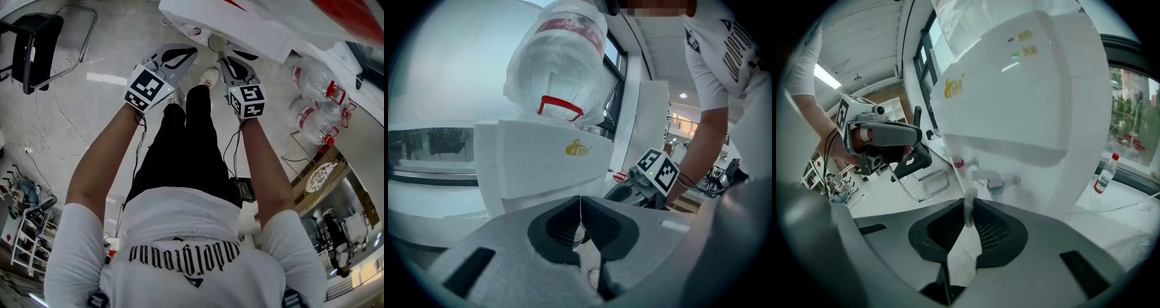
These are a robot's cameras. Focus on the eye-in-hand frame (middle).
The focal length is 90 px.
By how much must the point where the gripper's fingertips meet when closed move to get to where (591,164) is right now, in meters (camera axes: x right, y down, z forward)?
(0.017, -0.026, 0.089)

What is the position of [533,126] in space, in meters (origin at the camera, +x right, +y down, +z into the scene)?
(-0.055, -0.030, 0.099)

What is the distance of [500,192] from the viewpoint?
3.50 inches

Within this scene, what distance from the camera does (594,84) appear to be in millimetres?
211

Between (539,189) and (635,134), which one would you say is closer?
(539,189)

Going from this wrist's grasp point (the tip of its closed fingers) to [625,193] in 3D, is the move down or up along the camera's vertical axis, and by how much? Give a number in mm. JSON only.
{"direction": "down", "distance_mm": 47}

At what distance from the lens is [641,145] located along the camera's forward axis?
1.074m

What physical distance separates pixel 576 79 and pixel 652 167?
0.243 metres

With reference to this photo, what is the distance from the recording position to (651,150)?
179 mm

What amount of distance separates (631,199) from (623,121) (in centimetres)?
134.7

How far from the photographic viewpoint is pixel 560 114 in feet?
0.659

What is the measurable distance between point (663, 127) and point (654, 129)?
0.110 meters

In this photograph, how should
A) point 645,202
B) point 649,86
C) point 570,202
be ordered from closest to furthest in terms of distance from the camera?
point 570,202 → point 645,202 → point 649,86

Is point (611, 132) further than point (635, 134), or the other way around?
point (611, 132)

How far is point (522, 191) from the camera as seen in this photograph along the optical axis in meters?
0.108

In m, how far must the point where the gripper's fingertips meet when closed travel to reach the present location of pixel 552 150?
0.074

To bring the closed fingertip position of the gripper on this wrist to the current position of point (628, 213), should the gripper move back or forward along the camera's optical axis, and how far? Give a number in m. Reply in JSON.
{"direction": "back", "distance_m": 0.052}

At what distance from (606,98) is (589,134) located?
1467 mm

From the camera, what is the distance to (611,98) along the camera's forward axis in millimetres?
1323

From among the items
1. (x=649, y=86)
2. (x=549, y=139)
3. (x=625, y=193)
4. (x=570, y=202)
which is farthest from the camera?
(x=649, y=86)

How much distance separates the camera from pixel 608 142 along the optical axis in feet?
0.756

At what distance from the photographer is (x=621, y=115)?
1274 mm

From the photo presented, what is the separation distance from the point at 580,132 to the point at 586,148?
35 mm

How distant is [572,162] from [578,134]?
0.162 feet

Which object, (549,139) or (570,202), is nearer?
(570,202)

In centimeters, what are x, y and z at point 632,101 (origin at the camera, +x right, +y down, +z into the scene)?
(78.5, -75.4, 113.3)

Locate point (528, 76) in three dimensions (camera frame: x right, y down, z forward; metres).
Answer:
(-0.104, -0.153, 0.136)
